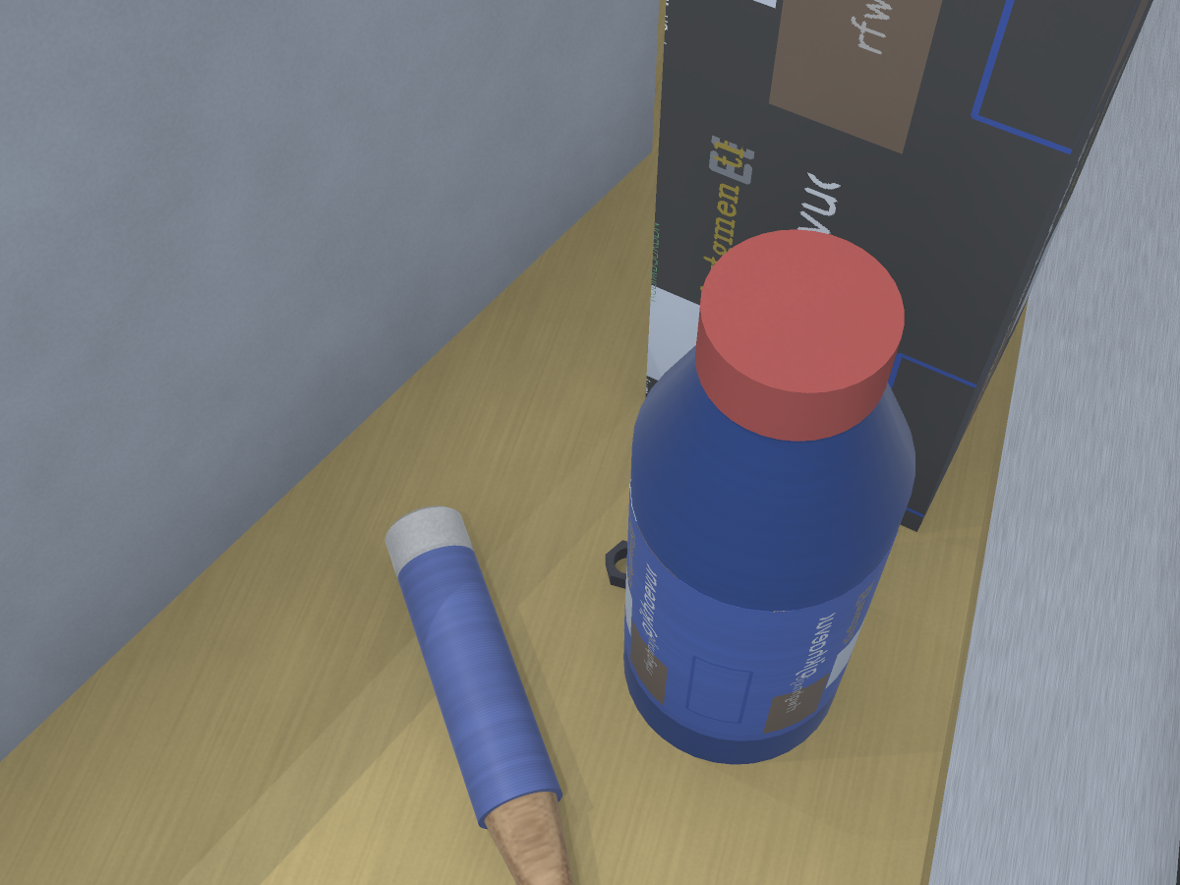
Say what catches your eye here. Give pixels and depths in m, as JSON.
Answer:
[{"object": "marker", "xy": [481, 694], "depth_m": 0.300}]

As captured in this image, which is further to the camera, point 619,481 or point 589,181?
point 589,181

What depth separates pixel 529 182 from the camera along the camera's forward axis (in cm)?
35.7

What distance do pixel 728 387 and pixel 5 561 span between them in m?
0.150

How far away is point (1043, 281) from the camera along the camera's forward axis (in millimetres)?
1310

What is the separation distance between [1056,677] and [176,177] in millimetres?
986

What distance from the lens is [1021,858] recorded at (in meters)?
1.035

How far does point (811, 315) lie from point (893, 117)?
52 millimetres

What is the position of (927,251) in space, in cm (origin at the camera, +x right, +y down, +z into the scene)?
(6.2, -3.5, 26.3)

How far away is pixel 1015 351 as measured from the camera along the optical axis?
368mm

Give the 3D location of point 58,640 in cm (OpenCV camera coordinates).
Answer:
(-11.3, 4.2, 30.3)

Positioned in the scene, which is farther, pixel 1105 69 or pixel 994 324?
pixel 994 324

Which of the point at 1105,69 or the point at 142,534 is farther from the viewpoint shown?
the point at 142,534

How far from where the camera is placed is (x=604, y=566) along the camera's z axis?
13.21 inches

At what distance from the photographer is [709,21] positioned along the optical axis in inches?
9.67

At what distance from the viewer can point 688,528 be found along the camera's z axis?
0.234 meters

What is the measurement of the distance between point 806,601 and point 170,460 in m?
0.139

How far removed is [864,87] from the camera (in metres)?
0.240
